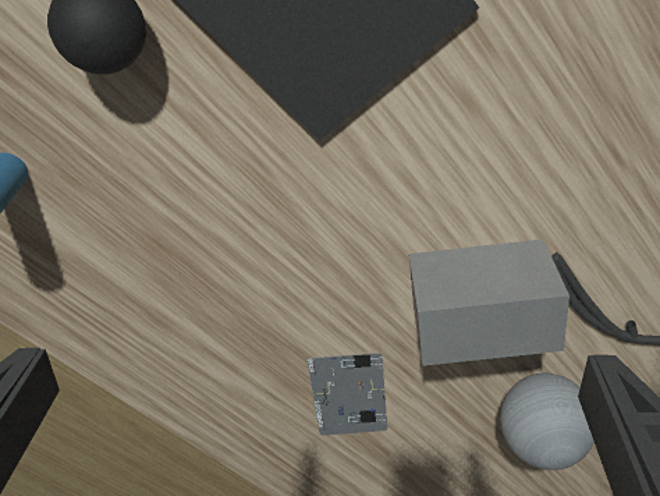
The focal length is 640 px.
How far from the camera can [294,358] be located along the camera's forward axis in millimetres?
464

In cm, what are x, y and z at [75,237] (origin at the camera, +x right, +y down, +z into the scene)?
(-15.5, -0.7, 40.2)

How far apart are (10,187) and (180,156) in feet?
0.30

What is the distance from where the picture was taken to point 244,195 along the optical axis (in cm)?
38.4

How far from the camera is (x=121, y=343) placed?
1.493ft

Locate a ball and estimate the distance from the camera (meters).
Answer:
(96, 25), 0.286 meters

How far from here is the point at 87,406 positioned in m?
1.46

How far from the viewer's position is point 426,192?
0.38 meters

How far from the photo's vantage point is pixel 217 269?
1.366 feet

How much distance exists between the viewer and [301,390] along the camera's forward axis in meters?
0.48

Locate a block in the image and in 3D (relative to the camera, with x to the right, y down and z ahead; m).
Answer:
(488, 303), at (0.090, 0.031, 0.360)

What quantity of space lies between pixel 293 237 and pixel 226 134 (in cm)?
7.8

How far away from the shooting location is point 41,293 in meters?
0.43

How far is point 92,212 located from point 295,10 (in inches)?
6.90

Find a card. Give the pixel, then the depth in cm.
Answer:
(348, 393), 48.4 cm

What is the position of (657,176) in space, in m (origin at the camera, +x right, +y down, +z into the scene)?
(0.196, -0.043, 0.373)
